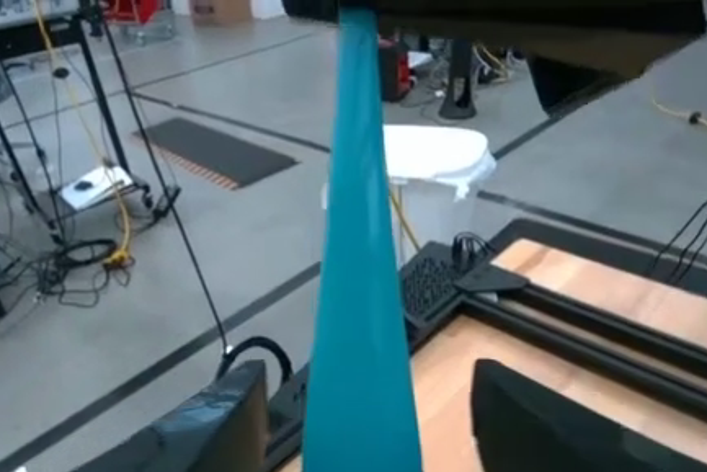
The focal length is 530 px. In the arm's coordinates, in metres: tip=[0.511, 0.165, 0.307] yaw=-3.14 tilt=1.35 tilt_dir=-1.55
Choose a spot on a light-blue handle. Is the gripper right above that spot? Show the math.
Light-blue handle: pixel (363, 454)
Spot straight below the gripper: (366, 390)
Offset right in the image: about -0.002 m
Offset up in the image: about -0.025 m
Image right, in the arm's axes = (cos(yaw), sin(yaw)) = (cos(-3.14), sin(-3.14)) = (-1.000, -0.002)
Image up, in the arm's axes = (-sin(yaw), cos(yaw)) = (0.002, -1.000)
Move = offset right * image right + offset up * image up = -0.002 * (-1.000, -0.002) + (-0.025) * (0.002, -1.000) = (0.002, 0.025) m
Goal = tip + move = (0.511, 0.165) + (0.002, 0.025) = (0.513, 0.190) m
Distance to move = sqrt(0.002^2 + 0.025^2) = 0.025 m
Lined up (within 0.02 m)? 0.025 >= 0.02, so no
